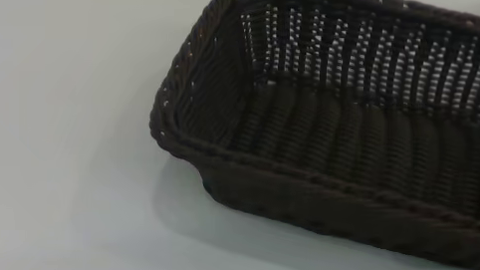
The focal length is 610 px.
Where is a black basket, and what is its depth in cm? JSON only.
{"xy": [379, 144], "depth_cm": 53.4}
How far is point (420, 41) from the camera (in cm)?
49.7
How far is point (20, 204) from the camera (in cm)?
48.5
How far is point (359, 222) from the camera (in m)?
0.45
